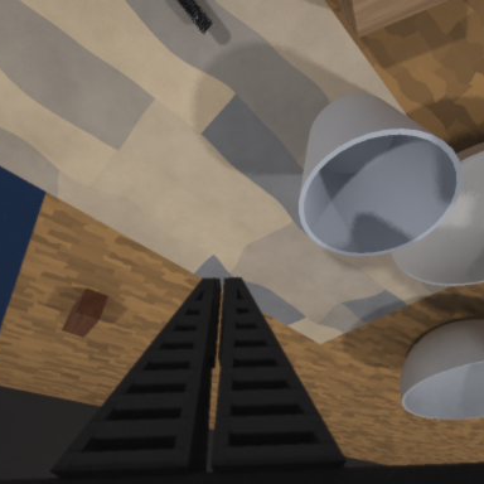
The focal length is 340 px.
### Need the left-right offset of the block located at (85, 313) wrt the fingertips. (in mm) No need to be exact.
left: 176

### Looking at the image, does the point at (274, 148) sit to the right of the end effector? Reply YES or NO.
YES

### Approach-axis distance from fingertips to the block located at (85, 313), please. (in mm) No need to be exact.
161

